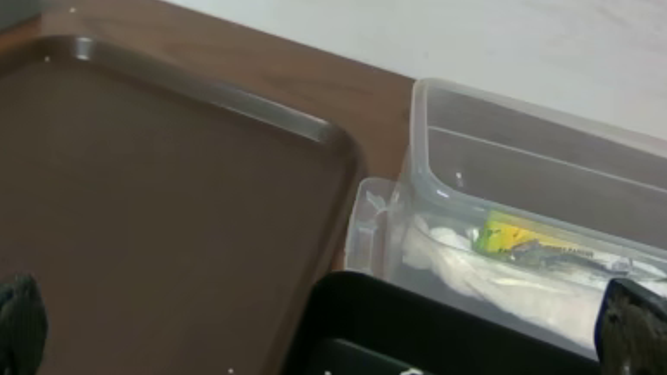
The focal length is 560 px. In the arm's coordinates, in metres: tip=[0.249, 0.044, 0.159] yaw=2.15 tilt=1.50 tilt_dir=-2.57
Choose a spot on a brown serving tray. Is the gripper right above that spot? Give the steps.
Brown serving tray: pixel (82, 168)
Going straight down, the gripper lands: below the image
Error right in the image ≈ -0.126 m
Error up in the image ≈ 0.238 m
Image right, in the arm's axes = (cos(yaw), sin(yaw)) = (cos(2.15), sin(2.15)) = (-0.547, 0.837)
Image up, in the arm's axes = (-sin(yaw), cos(yaw)) = (-0.837, -0.547)
Move = error right * image right + error up * image up = -0.126 * (-0.547, 0.837) + 0.238 * (-0.837, -0.547) = (-0.130, -0.236) m
New position = tip + move = (0.249, 0.044) + (-0.130, -0.236) = (0.119, -0.192) m
Length of the move = sqrt((-0.130)^2 + (-0.236)^2) = 0.269 m
Lined up (within 0.02 m)? 0.269 >= 0.02, so no
